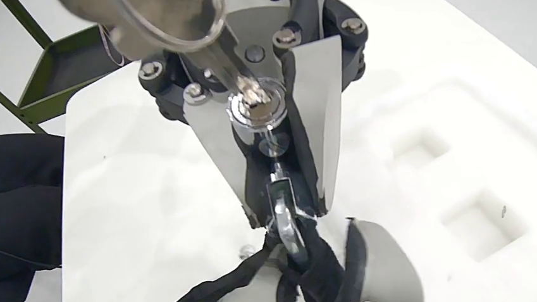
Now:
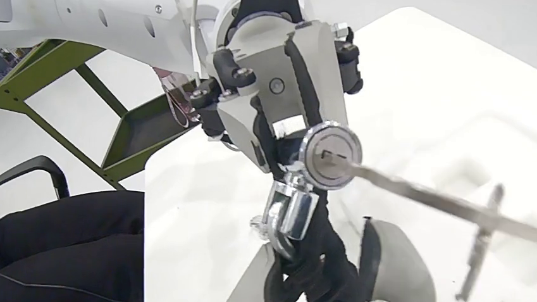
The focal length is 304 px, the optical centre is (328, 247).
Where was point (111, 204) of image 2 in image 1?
[29, 149]
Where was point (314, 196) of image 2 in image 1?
moved
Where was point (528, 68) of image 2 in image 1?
[495, 40]
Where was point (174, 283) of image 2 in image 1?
[98, 244]
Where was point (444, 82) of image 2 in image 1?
[410, 44]
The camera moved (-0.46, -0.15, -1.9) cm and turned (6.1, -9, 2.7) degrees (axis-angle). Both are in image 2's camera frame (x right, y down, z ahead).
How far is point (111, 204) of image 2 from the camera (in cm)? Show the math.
Same point in image 1: (29, 149)
Lens distortion: too large to triangulate
Depth by eye ≈ 68.0 cm
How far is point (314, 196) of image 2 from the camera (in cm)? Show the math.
Same point in image 1: it moved, so can't triangulate
Depth by eye ≈ 12.5 cm
